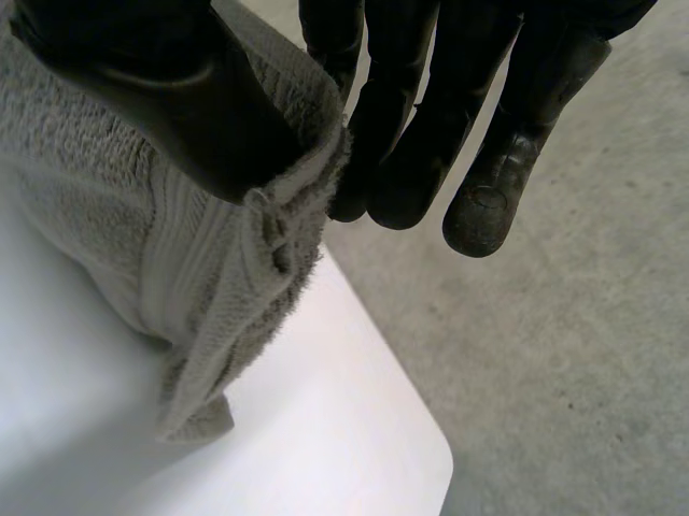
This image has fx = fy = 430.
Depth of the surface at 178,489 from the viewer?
33.8 cm
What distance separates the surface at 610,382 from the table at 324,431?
42.5 cm
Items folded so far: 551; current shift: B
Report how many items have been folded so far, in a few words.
551 items
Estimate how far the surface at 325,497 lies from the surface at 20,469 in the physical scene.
28.8 cm
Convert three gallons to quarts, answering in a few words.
12 quarts
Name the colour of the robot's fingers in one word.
Black
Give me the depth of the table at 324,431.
50.5 cm
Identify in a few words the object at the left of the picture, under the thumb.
A grey towel
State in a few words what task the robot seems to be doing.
Handling a towel
